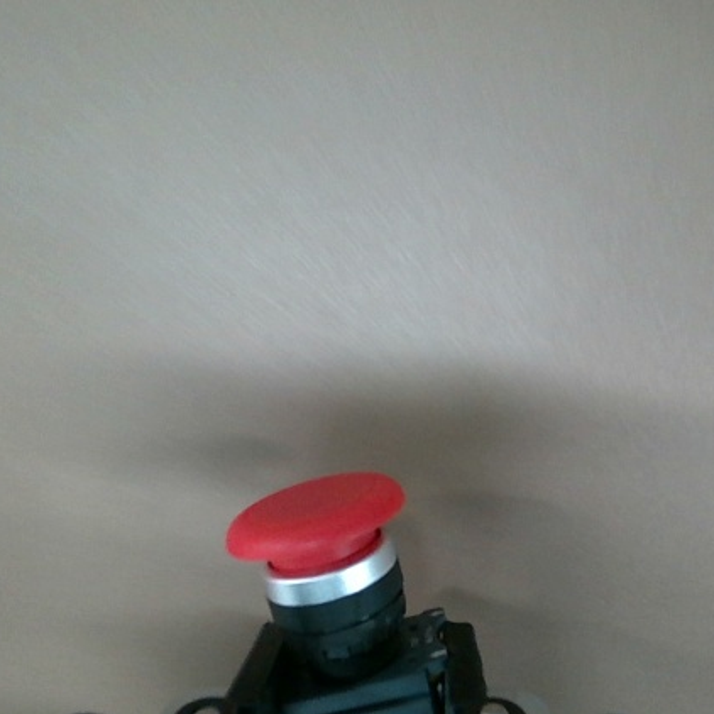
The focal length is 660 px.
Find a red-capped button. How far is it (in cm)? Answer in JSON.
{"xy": [317, 525], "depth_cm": 12.9}
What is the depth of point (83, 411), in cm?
17.9
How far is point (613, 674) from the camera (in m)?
0.19
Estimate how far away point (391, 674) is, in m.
0.13
